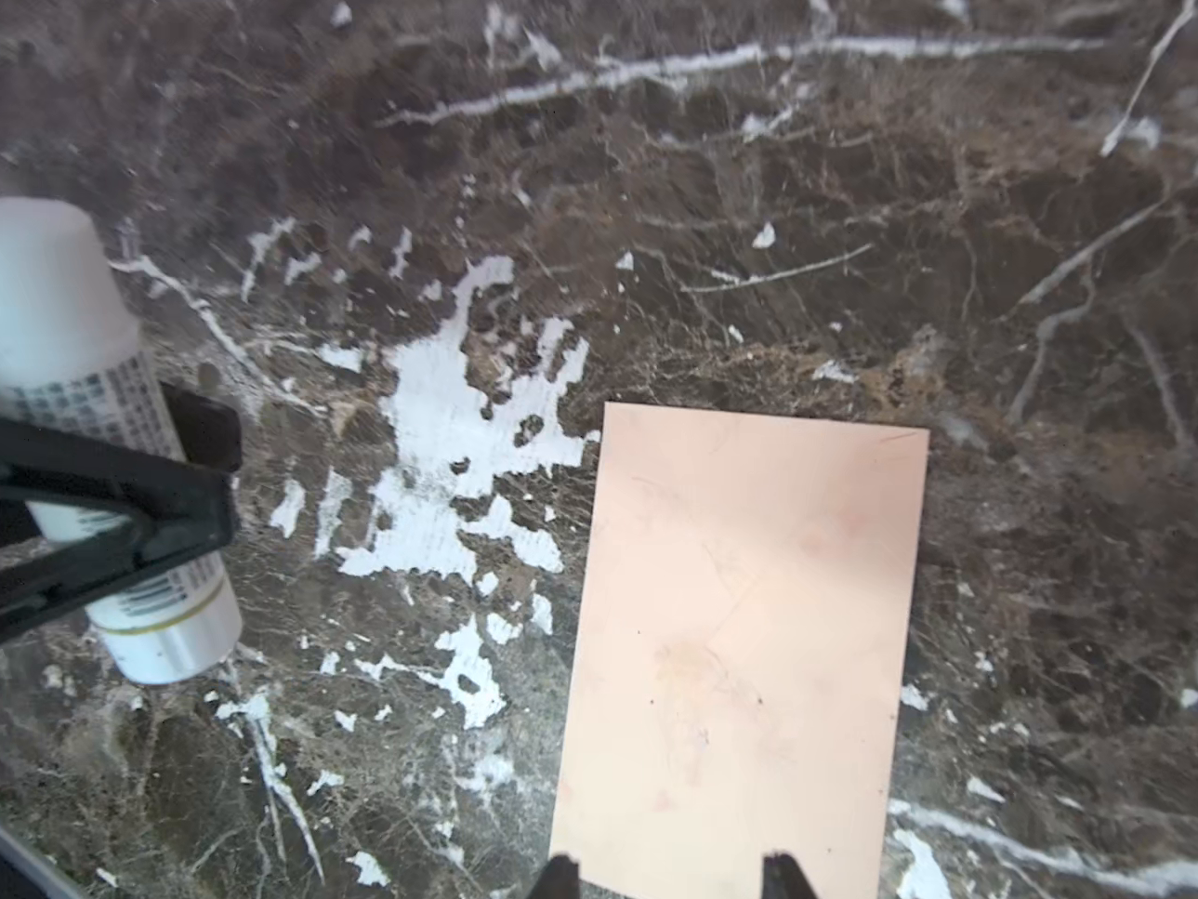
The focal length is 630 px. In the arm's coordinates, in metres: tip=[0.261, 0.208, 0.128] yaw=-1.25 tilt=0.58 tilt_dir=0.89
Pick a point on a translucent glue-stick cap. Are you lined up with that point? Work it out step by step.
Translucent glue-stick cap: at (6, 262)
Spot straight below the gripper: (778, 646)
Error right in the picture ≈ -0.095 m
Error up in the picture ≈ 0.081 m
Picture right, in the arm's axes = (cos(yaw), sin(yaw)) = (cos(-1.25), sin(-1.25)) = (0.315, -0.949)
Picture up, in the arm's axes = (-sin(yaw), cos(yaw)) = (0.949, 0.315)
Move = error right × picture right + error up × picture up = -0.095 × (0.315, -0.949) + 0.081 × (0.949, 0.315) = (0.047, 0.116) m
New position = tip + move = (0.261, 0.208) + (0.047, 0.116) = (0.308, 0.324) m
Distance to move = √(0.047² + 0.116²) = 0.125 m
Lined up (within 0.02 m)? 0.125 ≥ 0.02, so no
